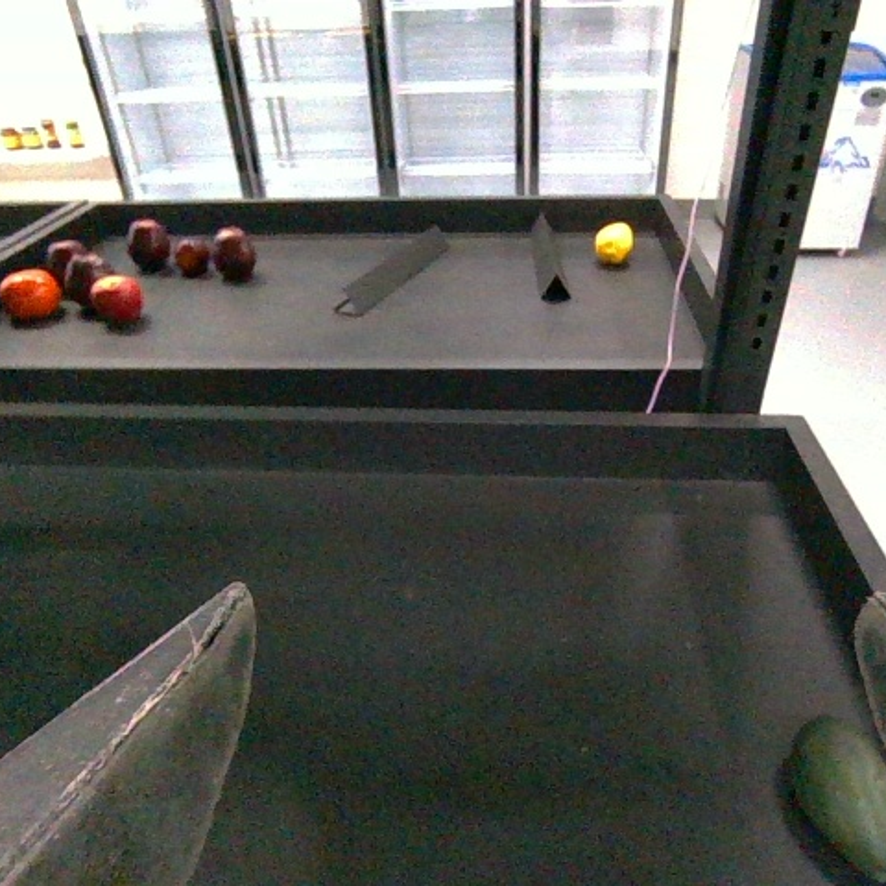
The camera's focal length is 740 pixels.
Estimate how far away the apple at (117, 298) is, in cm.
120.2
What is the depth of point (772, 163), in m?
0.655
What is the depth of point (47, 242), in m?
1.369
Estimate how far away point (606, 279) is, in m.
1.298
